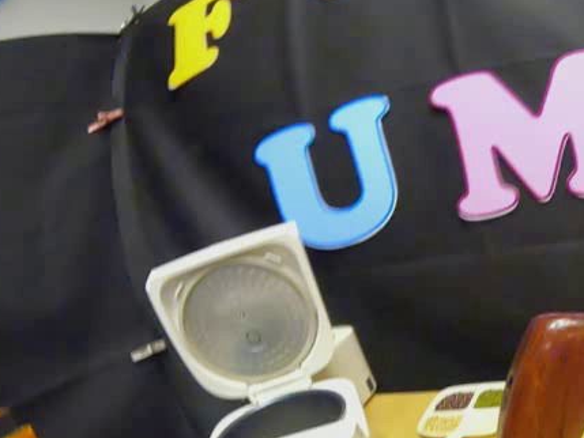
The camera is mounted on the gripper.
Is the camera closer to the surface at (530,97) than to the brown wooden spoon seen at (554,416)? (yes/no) no
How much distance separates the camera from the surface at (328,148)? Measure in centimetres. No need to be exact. 91 cm
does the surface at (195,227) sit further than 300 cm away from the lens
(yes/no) no
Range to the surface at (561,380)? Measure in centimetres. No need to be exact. 8 cm
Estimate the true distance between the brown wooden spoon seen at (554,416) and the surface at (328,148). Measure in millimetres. 863 mm
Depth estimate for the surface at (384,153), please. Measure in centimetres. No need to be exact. 84 cm
